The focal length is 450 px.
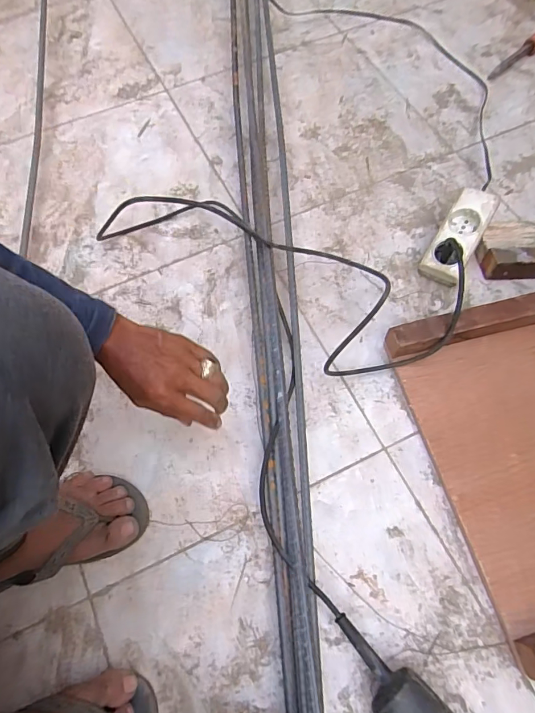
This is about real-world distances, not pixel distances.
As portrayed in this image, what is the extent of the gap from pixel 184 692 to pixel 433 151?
2.925ft

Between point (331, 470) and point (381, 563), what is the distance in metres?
0.118

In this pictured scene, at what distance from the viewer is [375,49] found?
94.4cm

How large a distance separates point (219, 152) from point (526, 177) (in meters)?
0.537

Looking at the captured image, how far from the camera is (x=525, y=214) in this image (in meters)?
0.763

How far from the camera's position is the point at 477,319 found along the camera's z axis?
0.604 meters

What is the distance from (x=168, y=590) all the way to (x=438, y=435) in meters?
0.382

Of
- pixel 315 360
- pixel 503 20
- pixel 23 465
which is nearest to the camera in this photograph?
pixel 23 465

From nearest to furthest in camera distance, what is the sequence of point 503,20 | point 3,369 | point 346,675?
1. point 3,369
2. point 346,675
3. point 503,20

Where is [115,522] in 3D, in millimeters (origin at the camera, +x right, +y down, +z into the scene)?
(-180, 196, 515)

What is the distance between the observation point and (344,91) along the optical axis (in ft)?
2.891

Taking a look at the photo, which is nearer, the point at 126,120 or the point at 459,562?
the point at 459,562

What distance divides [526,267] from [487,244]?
64mm

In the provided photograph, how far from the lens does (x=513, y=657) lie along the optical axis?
48.9cm

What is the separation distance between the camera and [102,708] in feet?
1.414

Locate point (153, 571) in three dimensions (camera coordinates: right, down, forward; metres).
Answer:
(-0.136, 0.255, 0.522)

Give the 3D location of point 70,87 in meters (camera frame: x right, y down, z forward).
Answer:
(-0.404, -0.550, 0.902)

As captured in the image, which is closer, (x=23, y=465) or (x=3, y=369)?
(x=3, y=369)

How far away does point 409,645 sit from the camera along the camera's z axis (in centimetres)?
49.2

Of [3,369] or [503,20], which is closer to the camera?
[3,369]

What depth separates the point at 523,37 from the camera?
0.965 m

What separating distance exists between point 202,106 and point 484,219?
567mm

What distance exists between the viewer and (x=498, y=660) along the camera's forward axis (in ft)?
1.604
